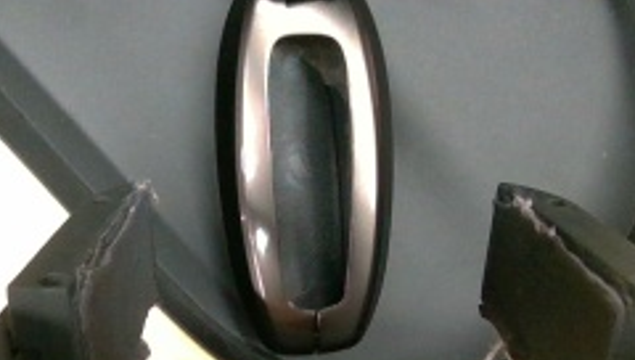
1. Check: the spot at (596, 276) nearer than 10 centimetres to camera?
yes
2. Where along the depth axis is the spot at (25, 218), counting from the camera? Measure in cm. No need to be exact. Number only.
14
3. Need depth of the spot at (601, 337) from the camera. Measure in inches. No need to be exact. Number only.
3
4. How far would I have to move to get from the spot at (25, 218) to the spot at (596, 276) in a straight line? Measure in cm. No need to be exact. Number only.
13
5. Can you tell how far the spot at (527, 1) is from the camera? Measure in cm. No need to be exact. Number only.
17
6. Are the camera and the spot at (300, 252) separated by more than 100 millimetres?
yes
